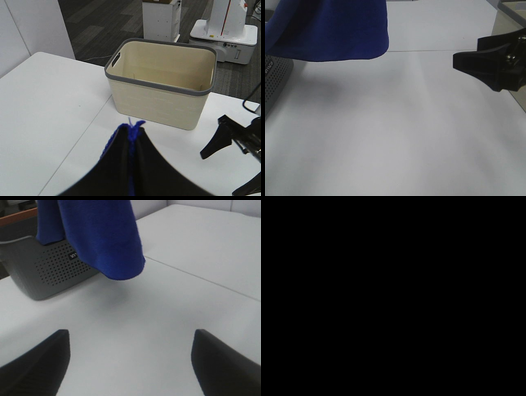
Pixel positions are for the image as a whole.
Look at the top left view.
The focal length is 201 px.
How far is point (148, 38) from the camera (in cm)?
231.7
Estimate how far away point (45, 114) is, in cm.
83.6
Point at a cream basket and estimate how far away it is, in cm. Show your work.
Location: (155, 104)
Endpoints: (104, 66), (210, 91)
Apparent size = √((210 - 104)² + (91 - 66)²) = 109 px
Actual size ≈ 35.6 cm
Distance = focal length × actual size / apparent size = 201 × 35.6 / 109 = 65.6 cm
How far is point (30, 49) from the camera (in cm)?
120.1
